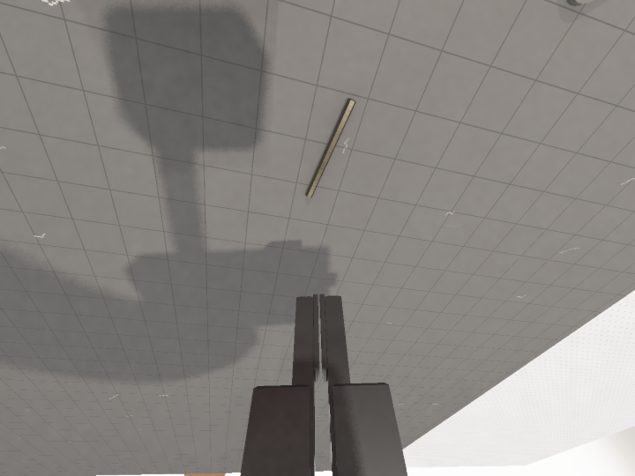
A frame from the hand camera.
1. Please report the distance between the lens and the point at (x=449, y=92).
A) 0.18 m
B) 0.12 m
B
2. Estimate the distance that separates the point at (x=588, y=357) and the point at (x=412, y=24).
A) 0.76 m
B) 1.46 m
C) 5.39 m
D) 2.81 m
D
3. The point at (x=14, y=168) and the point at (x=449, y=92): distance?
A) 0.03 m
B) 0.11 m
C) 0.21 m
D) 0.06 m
C
